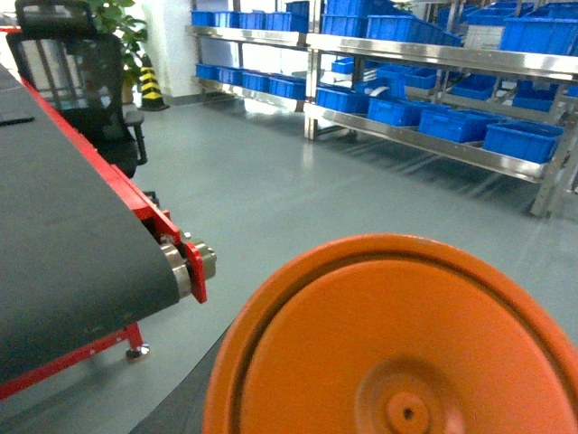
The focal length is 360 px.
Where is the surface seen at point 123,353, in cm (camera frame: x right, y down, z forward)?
(-63.9, 47.2, 133.6)

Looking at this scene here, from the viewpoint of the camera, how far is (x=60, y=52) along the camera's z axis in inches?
67.61

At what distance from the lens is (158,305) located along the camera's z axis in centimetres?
48.3

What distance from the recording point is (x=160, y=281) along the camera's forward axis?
0.48 meters

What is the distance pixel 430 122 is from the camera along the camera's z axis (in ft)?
8.08

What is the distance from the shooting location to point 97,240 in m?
0.51

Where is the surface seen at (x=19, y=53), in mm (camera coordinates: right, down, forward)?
(-1285, -799, 1680)

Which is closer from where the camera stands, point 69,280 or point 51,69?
point 69,280

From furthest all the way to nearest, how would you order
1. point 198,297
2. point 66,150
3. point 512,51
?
point 512,51 → point 66,150 → point 198,297

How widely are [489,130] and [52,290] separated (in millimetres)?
2392

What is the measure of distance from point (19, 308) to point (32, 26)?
1.82m

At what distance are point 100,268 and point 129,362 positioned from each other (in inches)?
39.91

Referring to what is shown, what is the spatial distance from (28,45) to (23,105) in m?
0.82

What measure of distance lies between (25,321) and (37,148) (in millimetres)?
590

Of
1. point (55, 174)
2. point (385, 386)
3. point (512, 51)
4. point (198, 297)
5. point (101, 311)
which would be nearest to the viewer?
point (385, 386)

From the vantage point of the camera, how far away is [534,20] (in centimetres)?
185.0

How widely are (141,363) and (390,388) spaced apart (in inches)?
55.29

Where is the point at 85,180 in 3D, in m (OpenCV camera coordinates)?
(-0.397, -0.085, 0.681)

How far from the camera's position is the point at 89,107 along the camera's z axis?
1.80 meters

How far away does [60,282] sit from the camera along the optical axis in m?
0.43

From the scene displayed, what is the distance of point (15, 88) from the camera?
1.33m

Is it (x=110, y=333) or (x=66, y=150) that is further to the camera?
(x=66, y=150)

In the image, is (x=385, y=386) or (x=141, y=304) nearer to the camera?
(x=385, y=386)
